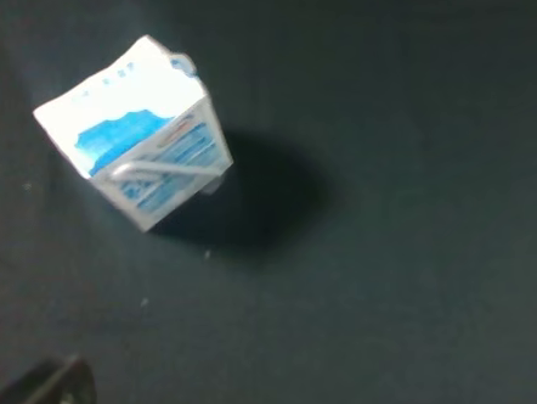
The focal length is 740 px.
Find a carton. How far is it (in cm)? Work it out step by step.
Position in the image: (135, 128)
Endpoints: (84, 177), (206, 93)
Size in the image = √((206 − 84)² + (177 − 93)²) = 148 px
Real size ≈ 6.4 cm
Distance from the camera = focal length × real size / size in the image = 740 × 6.4 / 148 = 32.0 cm
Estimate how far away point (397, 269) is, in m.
0.43
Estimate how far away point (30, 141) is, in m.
0.43
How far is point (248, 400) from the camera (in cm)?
40.1
